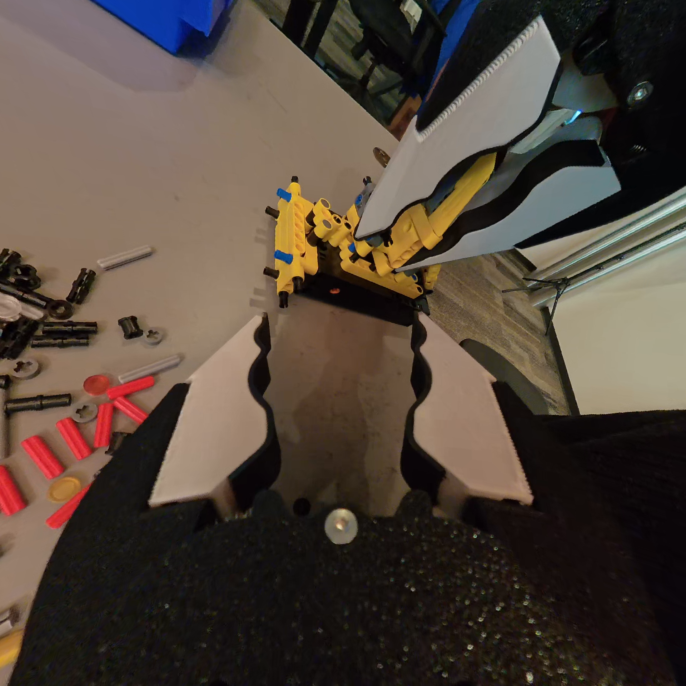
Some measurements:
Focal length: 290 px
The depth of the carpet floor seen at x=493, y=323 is 209 centimetres.
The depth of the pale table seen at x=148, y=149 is 17 centimetres.
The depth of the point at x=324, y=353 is 18 centimetres.
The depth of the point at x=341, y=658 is 4 centimetres.
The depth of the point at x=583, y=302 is 241 centimetres.
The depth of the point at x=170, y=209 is 16 centimetres.
